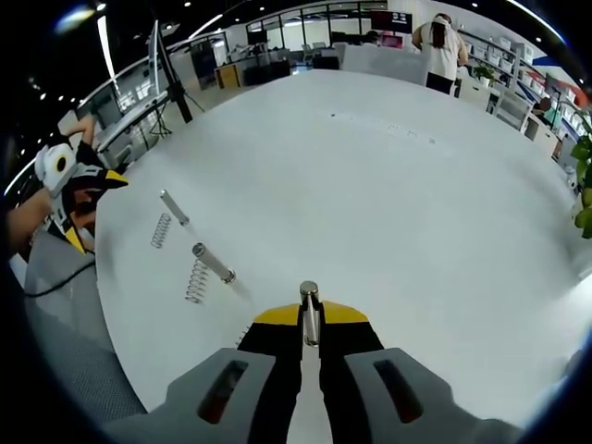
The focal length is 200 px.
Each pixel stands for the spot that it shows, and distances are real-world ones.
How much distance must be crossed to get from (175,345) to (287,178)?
0.253 metres

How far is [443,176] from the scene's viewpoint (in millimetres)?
240

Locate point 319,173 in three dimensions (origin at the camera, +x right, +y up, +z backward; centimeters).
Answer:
(2.2, 6.3, -26.7)

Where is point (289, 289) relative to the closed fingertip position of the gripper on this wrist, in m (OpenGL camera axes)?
(-0.017, -0.003, -0.045)

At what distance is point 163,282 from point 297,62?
17.609 feet

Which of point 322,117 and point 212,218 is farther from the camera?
point 322,117

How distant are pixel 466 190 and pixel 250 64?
515.2cm

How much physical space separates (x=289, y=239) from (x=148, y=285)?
197mm

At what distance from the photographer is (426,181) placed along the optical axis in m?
0.237

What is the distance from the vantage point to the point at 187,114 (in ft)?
1.984

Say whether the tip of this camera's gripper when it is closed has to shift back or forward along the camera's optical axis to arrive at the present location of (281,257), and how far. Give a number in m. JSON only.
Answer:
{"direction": "forward", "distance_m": 0.067}

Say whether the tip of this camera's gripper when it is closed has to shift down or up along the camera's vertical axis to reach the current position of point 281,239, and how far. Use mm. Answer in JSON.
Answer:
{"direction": "up", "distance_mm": 40}

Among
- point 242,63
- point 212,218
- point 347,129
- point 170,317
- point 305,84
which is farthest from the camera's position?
point 242,63

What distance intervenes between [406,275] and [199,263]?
0.220 meters

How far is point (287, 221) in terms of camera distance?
0.220 metres

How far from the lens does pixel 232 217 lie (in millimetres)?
234

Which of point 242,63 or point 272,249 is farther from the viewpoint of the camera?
point 242,63

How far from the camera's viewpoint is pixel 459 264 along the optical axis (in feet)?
0.514

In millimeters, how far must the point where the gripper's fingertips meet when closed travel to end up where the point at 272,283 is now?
60

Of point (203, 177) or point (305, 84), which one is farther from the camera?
point (305, 84)

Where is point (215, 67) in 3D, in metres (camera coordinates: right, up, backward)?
(-2.289, 3.903, -3.518)

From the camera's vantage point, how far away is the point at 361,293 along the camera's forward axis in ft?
0.523

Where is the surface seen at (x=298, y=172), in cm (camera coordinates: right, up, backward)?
(-0.8, 6.6, -27.4)

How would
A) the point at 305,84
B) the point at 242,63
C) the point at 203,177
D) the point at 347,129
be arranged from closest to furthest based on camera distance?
1. the point at 203,177
2. the point at 347,129
3. the point at 305,84
4. the point at 242,63

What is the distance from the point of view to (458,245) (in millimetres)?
170

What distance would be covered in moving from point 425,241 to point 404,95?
1.930 ft

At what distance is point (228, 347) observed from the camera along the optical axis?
0.453ft
